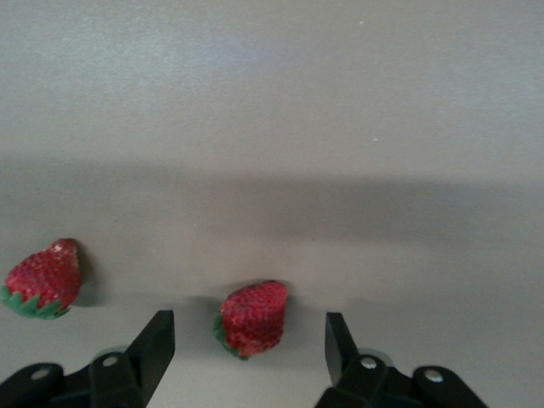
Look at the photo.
In the gripper frame, the vertical correction needed to align with the strawberry at pixel 42,286 is 2.4 cm up.
The lateral correction needed for the strawberry at pixel 42,286 is to the left.
